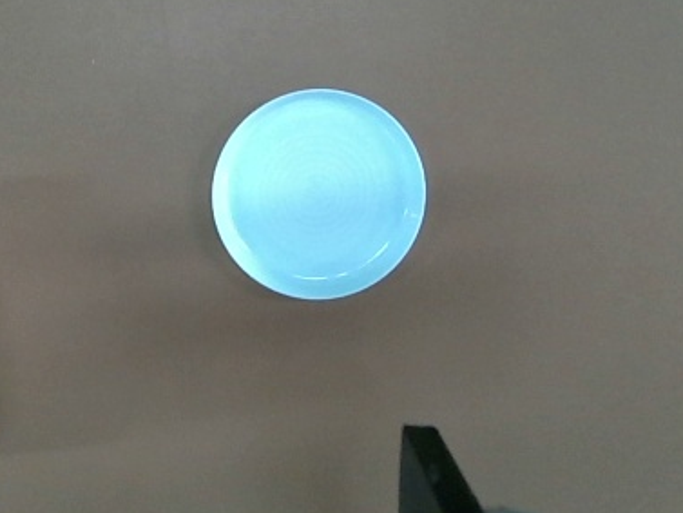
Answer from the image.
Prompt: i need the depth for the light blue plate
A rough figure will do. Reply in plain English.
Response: Its depth is about 61 cm.

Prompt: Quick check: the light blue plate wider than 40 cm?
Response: No.

